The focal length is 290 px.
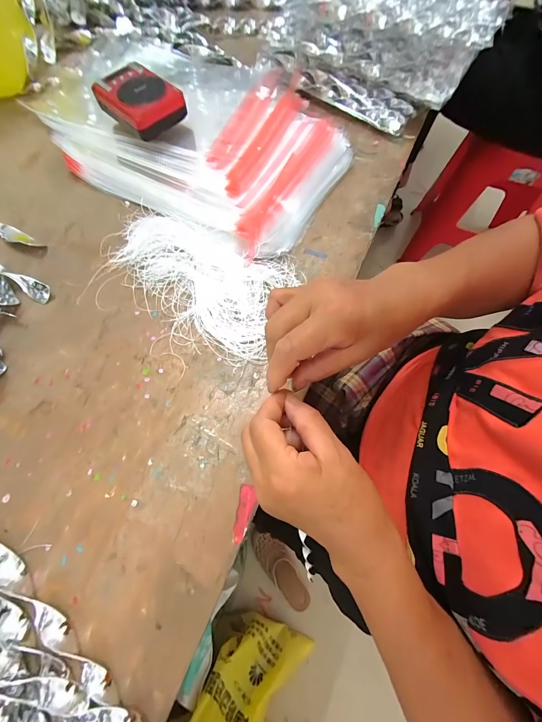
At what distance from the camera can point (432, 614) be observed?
180 mm

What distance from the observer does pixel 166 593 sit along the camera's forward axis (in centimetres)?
25.0

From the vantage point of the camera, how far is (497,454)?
8.46 inches

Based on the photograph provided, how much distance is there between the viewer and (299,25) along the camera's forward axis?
1.501ft

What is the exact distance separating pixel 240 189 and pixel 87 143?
0.914ft

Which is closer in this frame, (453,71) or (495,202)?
(453,71)

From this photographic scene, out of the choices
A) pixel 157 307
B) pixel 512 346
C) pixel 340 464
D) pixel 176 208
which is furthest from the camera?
pixel 176 208

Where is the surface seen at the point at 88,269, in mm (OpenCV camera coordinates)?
(-242, -121, 384)

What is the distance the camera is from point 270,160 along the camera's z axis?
1.399 feet

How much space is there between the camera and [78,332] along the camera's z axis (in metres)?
0.35

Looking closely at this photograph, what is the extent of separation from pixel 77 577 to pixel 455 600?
0.31 metres

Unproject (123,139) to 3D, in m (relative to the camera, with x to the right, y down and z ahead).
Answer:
(-0.231, -0.347, 0.452)

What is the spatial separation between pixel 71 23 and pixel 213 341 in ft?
2.60

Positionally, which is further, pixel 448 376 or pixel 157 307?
pixel 157 307

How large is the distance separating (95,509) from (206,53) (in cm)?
77.3

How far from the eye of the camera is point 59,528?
273 mm

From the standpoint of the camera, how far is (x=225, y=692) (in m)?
0.64

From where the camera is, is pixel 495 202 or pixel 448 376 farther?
pixel 495 202

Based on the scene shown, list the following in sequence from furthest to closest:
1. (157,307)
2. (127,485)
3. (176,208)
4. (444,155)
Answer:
(444,155)
(176,208)
(157,307)
(127,485)

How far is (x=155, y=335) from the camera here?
0.34 m

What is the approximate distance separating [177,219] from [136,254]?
0.243ft

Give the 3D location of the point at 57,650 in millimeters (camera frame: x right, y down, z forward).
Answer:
(-167, 226, 226)

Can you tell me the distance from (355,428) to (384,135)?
0.44m
